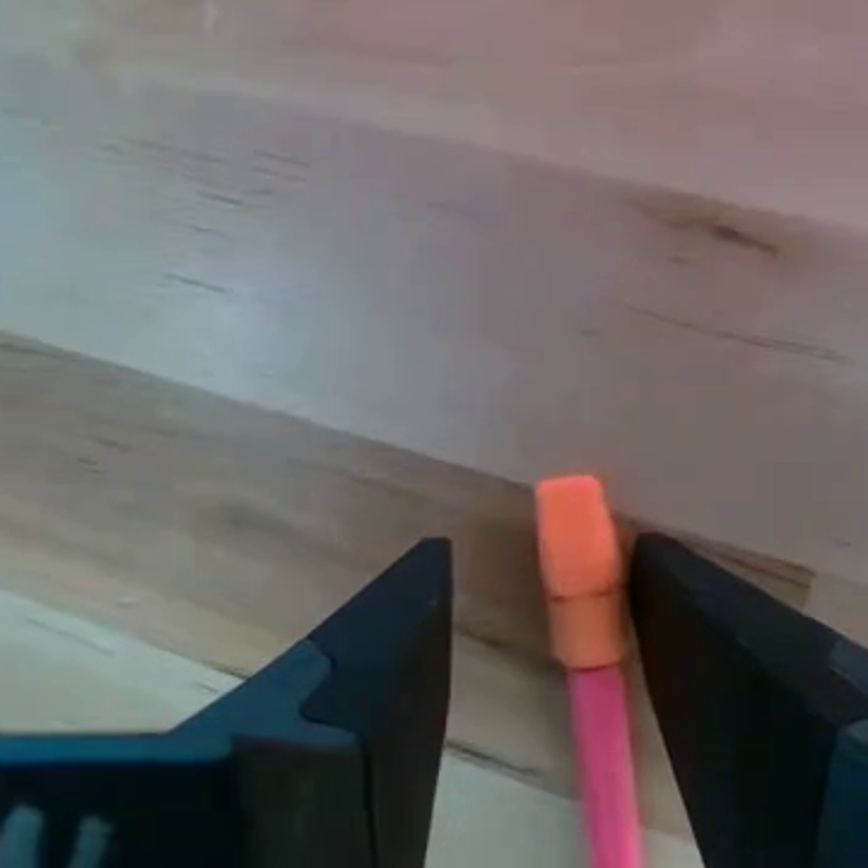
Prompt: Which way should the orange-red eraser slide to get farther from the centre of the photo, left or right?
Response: right

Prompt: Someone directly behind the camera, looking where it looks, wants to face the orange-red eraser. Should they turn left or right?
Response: right

